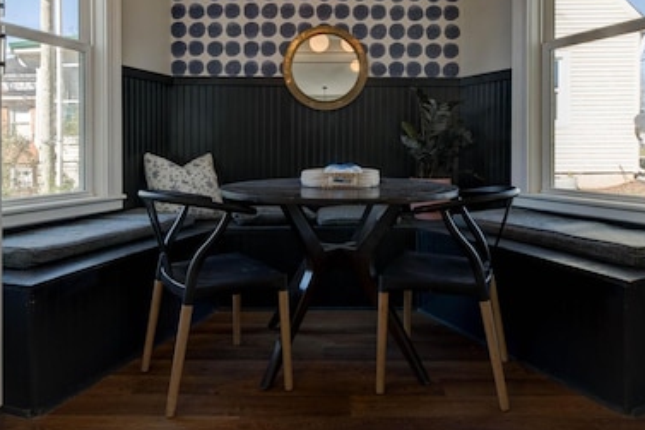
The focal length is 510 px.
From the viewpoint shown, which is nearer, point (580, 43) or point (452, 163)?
point (580, 43)

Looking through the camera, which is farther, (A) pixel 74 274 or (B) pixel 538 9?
(B) pixel 538 9

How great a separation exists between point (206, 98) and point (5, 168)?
141 centimetres

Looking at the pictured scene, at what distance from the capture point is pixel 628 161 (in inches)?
97.4

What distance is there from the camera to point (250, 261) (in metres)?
2.15

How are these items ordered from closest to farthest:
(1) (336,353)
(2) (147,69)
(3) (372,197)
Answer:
1. (3) (372,197)
2. (1) (336,353)
3. (2) (147,69)

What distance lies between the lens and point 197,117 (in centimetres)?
346

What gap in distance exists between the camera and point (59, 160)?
265 cm

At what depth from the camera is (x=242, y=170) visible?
3.52 meters

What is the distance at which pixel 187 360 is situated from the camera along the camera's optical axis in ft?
7.75

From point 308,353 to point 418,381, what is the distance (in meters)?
0.53

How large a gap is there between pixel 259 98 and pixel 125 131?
2.96 feet

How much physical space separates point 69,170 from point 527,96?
8.50 ft

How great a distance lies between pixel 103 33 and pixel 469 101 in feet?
7.52

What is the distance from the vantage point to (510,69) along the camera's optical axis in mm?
3014

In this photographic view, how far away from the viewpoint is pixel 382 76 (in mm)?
3429

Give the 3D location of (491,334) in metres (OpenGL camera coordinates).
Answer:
(0.61, -0.42, -1.90)

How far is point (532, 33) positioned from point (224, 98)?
198cm

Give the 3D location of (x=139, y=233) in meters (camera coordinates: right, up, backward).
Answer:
(-0.89, -0.08, -2.51)

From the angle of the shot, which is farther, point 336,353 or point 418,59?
point 418,59

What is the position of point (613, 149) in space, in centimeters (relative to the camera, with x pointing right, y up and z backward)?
(145, 33, -255)

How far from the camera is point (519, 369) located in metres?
2.29

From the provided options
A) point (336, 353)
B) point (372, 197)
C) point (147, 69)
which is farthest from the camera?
point (147, 69)
